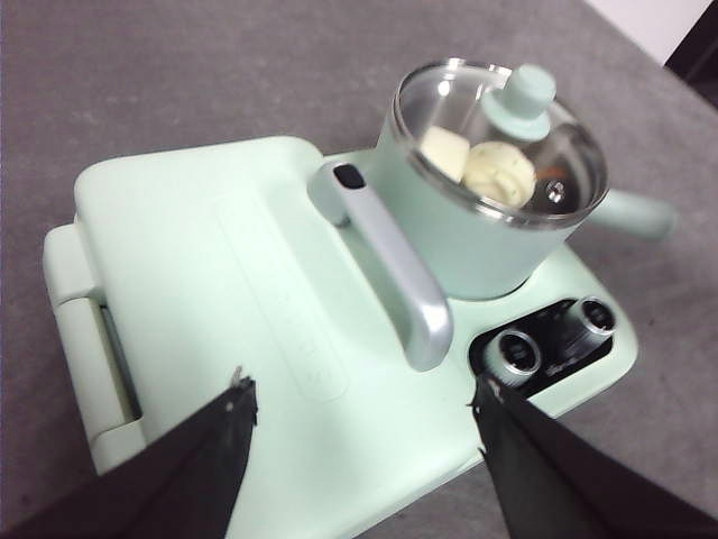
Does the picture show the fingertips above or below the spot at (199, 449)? above
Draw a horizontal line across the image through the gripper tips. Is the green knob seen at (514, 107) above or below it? above
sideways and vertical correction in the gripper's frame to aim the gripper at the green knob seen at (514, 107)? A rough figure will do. 9cm right, then 5cm up
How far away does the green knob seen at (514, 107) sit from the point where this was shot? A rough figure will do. ~32cm
